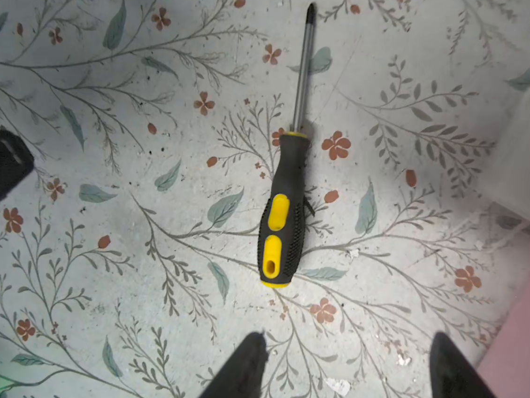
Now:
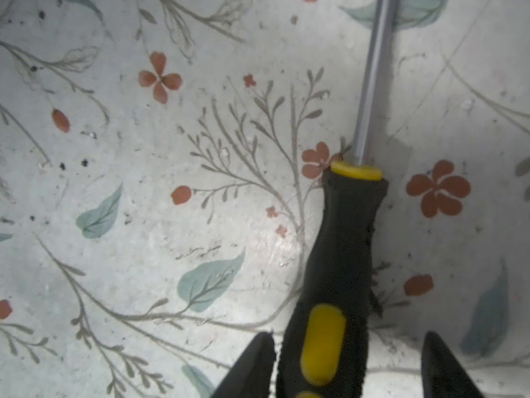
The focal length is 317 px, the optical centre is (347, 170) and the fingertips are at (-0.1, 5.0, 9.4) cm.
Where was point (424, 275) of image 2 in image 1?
[333, 190]
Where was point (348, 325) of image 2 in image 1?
[291, 204]
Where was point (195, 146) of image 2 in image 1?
[220, 135]
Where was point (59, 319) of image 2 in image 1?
[138, 243]
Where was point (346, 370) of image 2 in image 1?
[289, 225]
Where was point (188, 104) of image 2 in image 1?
[217, 114]
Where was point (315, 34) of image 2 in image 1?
[277, 78]
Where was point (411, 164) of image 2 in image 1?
[323, 134]
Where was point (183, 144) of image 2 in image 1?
[214, 134]
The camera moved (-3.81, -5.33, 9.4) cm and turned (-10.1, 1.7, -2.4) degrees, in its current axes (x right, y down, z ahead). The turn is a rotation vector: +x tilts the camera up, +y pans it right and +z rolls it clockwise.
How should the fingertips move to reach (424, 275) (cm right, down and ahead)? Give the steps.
In image 1: (333, 190)
Lens distortion: small
With the camera's turn undone = (333, 190) rotated by (10.1, -1.7, 2.4) degrees = (324, 133)
Parallax in y = 133 - 275 = -142 px
Pixels from centre = 133 - 170 = -37 px
Depth = (focal length × move down - pixels from centre × move ahead) / parallax = (317 × (-5.33) - (-37) × 9.4) / (-142) = (-1689.61 - (-347.8)) / (-142) = -1341.81 / (-142) = 9.4 cm
Right of the camera ≈ 2.3 cm
Down from the camera ≈ 2.9 cm
Offset = (right, down, depth) - fingertips = (2.3, 2.9, 9.4) - (-0.1, 5.0, 9.4) = (2.4, -2.1, 0.0) cm
Between the fingers? no
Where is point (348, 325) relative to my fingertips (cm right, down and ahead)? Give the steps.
In image 1: (291, 204)
Lens distortion: small
With the camera's turn undone = (291, 204) rotated by (10.1, -1.7, 2.4) degrees = (281, 145)
Parallax in y = 145 - 325 = -180 px
Pixels from centre = 145 - 170 = -25 px
Depth = (focal length × move down - pixels from centre × move ahead) / parallax = (317 × (-5.33) - (-25) × 9.4) / (-180) = (-1689.61 - (-235)) / (-180) = -1454.61 / (-180) = 8.1 cm
Right of the camera ≈ 0.0 cm
Down from the camera ≈ 3.7 cm
Offset = (right, down, depth) - fingertips = (0.0, 3.7, 8.1) - (-0.1, 5.0, 9.4) = (0.1, -1.3, -1.3) cm
Between the fingers? maybe
